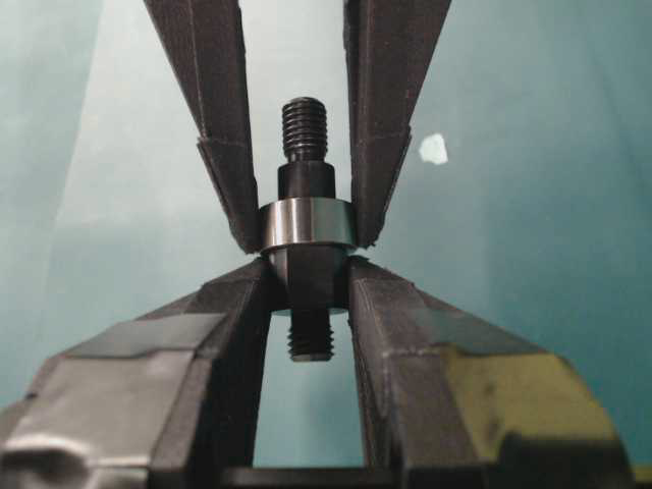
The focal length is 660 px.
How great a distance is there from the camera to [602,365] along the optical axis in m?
0.229

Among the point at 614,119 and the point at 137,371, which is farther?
the point at 614,119

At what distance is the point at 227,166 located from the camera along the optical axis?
0.143 metres

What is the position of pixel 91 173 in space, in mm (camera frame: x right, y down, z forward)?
(-113, -39, 324)

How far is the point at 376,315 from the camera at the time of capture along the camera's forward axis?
0.111 meters

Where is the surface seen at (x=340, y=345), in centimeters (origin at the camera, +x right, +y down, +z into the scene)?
(0.7, 3.5, 25.2)

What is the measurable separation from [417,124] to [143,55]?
0.161m

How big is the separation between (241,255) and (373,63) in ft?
0.521

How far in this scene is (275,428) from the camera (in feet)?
0.788

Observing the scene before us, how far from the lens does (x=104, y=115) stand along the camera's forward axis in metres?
0.342

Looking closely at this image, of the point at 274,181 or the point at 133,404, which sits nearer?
the point at 133,404

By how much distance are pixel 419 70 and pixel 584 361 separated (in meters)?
0.140

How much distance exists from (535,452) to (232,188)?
0.090 meters

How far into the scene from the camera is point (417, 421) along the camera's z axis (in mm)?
78

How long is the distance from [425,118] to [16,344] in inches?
8.02

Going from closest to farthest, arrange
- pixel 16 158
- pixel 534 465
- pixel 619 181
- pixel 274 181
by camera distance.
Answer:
pixel 534 465 → pixel 619 181 → pixel 274 181 → pixel 16 158

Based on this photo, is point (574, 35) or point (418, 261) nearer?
point (418, 261)

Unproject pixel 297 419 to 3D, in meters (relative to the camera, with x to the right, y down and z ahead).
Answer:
(-0.009, 0.060, 0.240)

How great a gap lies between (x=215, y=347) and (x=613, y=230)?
204 millimetres

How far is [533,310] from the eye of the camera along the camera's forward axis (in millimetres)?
244

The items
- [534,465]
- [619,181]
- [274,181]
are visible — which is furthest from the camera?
[274,181]

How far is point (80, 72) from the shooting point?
363 mm

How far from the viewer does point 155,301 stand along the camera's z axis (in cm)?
27.9
